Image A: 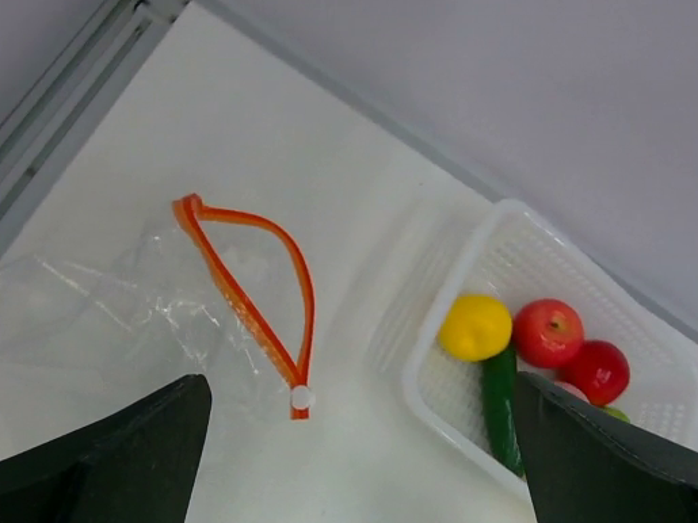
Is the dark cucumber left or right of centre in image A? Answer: Right.
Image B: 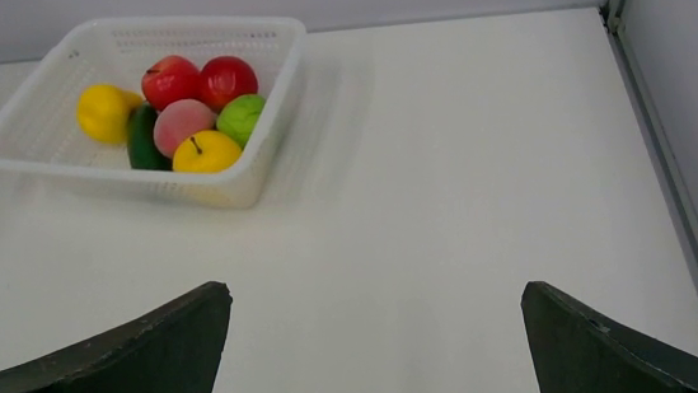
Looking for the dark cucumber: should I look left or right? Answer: Left.
